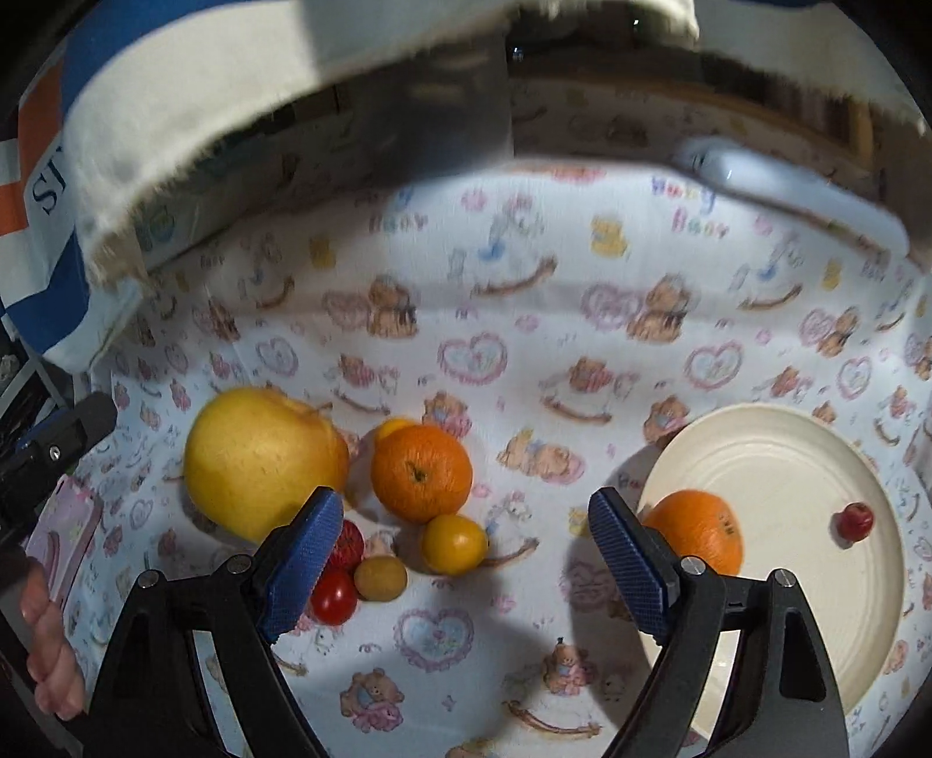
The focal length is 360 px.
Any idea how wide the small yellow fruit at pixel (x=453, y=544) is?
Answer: 1.2 inches.
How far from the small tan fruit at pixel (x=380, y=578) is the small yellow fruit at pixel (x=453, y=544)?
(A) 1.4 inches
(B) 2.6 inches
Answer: (A) 1.4 inches
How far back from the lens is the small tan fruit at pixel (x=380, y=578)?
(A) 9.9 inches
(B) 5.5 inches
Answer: (B) 5.5 inches
